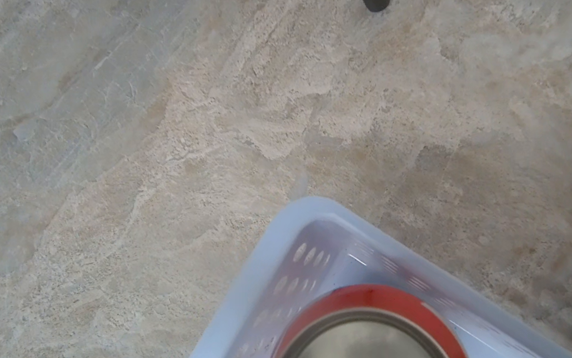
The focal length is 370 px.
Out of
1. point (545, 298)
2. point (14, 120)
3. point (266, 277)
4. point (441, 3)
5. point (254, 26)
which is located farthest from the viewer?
point (14, 120)

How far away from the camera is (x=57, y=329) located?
26.5 centimetres

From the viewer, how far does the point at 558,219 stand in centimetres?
18.7

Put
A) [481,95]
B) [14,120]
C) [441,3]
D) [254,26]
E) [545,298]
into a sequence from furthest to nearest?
[14,120] → [254,26] → [441,3] → [481,95] → [545,298]

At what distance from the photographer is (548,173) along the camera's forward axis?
19.4 centimetres

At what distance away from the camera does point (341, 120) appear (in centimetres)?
24.1

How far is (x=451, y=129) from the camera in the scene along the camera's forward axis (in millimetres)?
218

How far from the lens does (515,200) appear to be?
7.73 inches

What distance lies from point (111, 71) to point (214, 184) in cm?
11.7

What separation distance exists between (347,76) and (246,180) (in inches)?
3.61

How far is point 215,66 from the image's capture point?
27.8 centimetres

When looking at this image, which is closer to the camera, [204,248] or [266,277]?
[266,277]

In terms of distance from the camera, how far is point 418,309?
0.103 m

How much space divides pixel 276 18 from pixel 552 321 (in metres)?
0.249

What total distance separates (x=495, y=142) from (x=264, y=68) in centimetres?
15.8

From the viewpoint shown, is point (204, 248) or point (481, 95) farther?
point (204, 248)

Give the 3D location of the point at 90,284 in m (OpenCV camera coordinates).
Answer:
(-0.121, 0.064, 0.266)

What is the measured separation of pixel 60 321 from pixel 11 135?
0.437 ft

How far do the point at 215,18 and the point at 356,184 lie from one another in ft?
0.509

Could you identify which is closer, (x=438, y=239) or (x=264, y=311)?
(x=264, y=311)

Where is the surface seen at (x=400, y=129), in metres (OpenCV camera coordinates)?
(0.073, -0.029, 0.228)

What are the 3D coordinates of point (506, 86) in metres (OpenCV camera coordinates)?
(0.137, -0.053, 0.214)

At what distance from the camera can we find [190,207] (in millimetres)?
258
